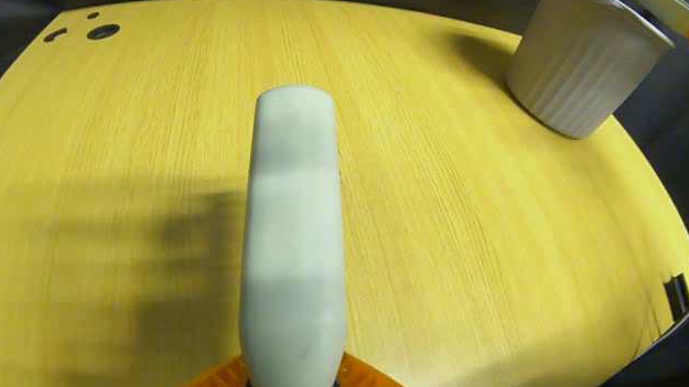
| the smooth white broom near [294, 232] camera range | 5 in |
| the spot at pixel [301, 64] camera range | 17 in |
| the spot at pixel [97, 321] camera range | 8 in |
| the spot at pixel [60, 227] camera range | 9 in |
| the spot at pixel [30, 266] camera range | 8 in |
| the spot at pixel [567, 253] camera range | 13 in |
